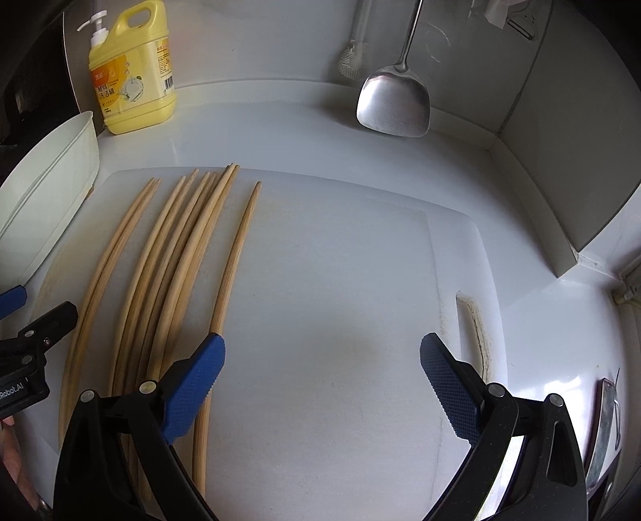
* **the board near (x=341, y=301) distance from the chopsticks near (x=177, y=272):** 9.9 cm.
* **direct distance the surface at (x=512, y=203)–the surface at (x=240, y=154):** 34.5 cm.
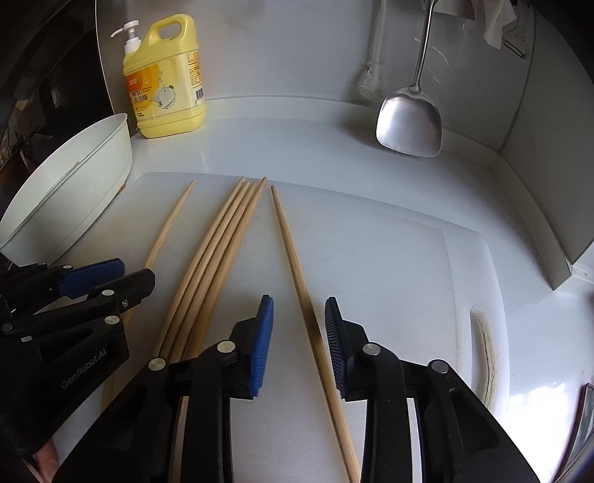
* **the surface at (x=352, y=68) distance from the pale cutting board near (x=371, y=260):** 30.9 cm.
* **direct distance the surface at (x=391, y=69)–the surface at (x=357, y=246):** 29.7 cm.
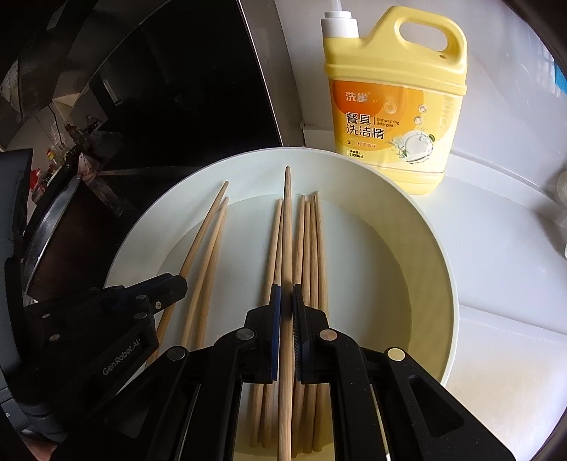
* **the surface at (x=251, y=63) distance from the yellow detergent bottle near (x=393, y=106):** 14.7 cm.
* **direct distance the surface at (x=267, y=99)–the surface at (x=235, y=324):** 23.2 cm.
